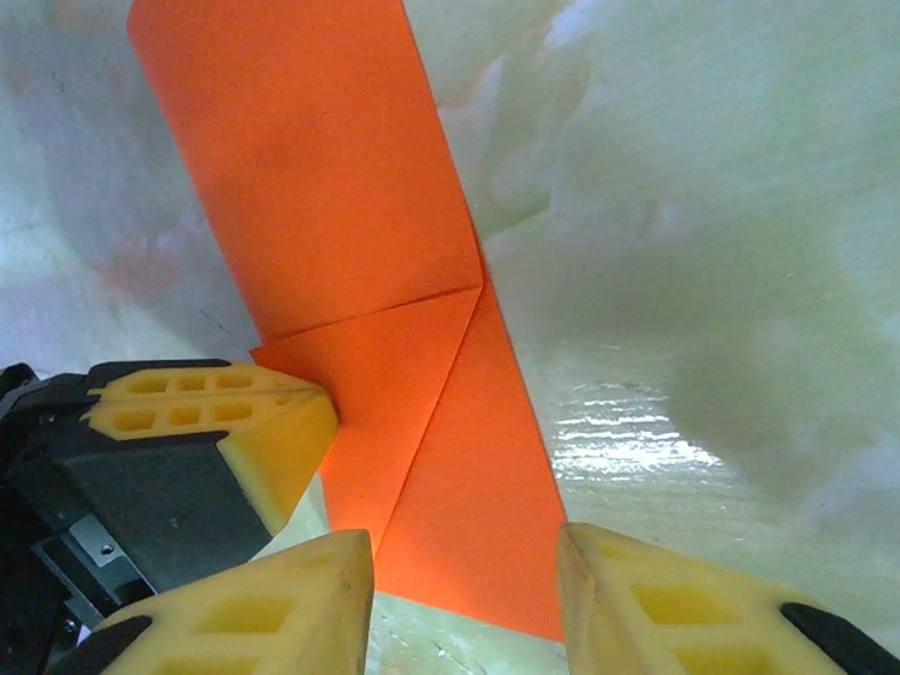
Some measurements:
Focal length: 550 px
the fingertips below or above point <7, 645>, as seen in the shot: above
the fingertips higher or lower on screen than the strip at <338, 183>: lower
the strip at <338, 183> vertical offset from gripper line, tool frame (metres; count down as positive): -0.050
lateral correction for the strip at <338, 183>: left
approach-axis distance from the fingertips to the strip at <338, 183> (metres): 0.073
